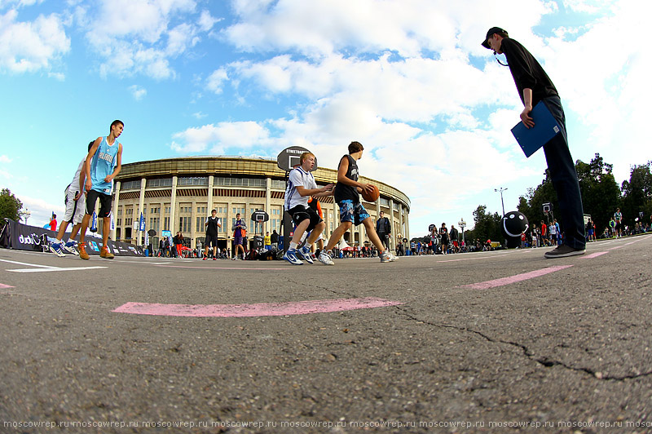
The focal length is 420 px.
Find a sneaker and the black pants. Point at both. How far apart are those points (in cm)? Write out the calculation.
Sneaker: pixel (564, 252), depth: about 271.4 cm
Black pants: pixel (565, 179), depth: about 267.5 cm
Gap in the image plane: about 46.5 cm
Depth gap = 271.4 - 267.5 = 3.9 cm
Total distance = sqrt(gap in the image plane^2 + depth gap^2) = sqrt(46.5^2 + 3.9^2) = 46.7 cm
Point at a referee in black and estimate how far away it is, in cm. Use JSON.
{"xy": [556, 146], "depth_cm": 270.9}
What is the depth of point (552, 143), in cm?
271.9
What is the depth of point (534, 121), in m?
2.695
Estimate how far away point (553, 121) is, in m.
2.630
